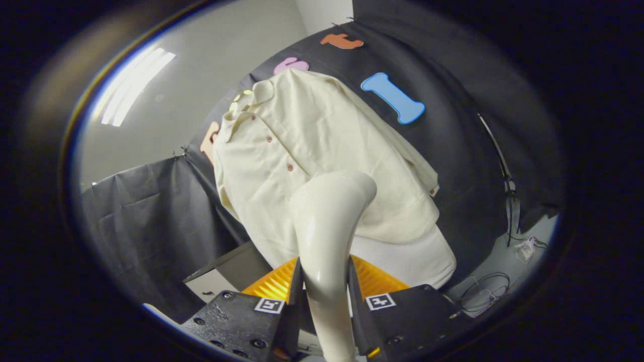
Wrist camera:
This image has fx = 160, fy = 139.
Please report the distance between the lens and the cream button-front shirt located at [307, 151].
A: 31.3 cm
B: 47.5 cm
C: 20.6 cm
A: 31.3 cm
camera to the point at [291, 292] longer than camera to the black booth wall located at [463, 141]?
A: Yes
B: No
B: No
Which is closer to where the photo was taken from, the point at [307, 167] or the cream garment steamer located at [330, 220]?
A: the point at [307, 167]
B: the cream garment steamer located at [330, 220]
B: the cream garment steamer located at [330, 220]
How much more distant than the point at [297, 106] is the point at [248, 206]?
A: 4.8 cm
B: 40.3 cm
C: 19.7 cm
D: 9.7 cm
A: 4.8 cm
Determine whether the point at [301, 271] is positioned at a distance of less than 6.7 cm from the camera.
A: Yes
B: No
B: No
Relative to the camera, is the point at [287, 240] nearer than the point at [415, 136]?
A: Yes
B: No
A: Yes
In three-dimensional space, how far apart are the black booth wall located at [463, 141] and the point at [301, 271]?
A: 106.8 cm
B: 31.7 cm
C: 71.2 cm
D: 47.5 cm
C: 71.2 cm
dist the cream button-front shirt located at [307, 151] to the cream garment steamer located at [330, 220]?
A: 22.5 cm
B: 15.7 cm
A: 22.5 cm
